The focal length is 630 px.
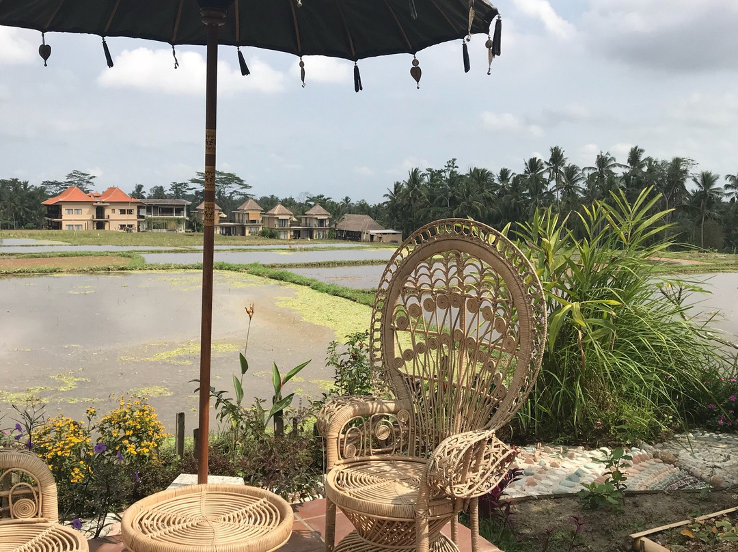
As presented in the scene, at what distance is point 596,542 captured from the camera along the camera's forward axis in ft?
7.73

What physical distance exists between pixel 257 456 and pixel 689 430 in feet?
8.38

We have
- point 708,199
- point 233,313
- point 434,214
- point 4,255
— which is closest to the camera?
point 233,313

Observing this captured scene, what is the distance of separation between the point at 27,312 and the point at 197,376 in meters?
5.78

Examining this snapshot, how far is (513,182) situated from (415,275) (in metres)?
37.3

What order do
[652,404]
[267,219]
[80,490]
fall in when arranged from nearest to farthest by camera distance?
[80,490] < [652,404] < [267,219]

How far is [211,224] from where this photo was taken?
197cm

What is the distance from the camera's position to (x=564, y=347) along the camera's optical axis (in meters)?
3.48

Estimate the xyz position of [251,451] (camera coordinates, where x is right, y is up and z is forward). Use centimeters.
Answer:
(-52, -78, 279)

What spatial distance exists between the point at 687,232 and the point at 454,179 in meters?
15.1

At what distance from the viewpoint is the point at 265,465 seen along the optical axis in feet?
8.63

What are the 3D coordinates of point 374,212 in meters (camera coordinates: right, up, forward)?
(0.40, 5.03, 49.31)

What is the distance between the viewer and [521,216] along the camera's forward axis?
3666 cm

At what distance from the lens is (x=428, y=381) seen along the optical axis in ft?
7.48

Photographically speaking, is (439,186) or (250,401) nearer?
(250,401)

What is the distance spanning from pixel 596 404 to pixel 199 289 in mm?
11791

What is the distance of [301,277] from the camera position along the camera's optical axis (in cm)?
1611

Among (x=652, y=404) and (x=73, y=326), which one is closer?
(x=652, y=404)

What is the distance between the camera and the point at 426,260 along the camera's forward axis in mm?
2232

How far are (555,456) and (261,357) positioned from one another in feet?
16.3

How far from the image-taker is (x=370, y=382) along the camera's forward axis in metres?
3.35

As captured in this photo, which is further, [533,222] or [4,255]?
[4,255]

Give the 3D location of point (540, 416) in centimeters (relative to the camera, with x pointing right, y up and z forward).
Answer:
(96, -79, 351)
